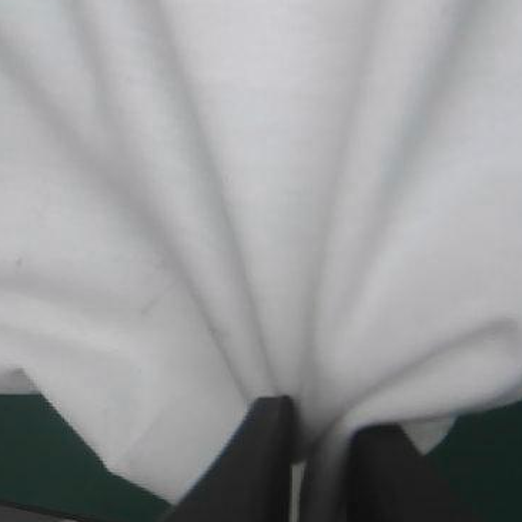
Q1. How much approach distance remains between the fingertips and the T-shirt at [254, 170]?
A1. Ignoring sideways offset, the T-shirt at [254, 170] is ahead of the fingertips along the approach axis by 3 centimetres.

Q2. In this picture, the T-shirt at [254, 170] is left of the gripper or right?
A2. To grasp the T-shirt at [254, 170], the jaws have to slide left.

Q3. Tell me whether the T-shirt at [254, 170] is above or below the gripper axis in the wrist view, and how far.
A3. Measured in the wrist cam image, the T-shirt at [254, 170]'s vertical distance from the end effector's aim line is 4 centimetres up.

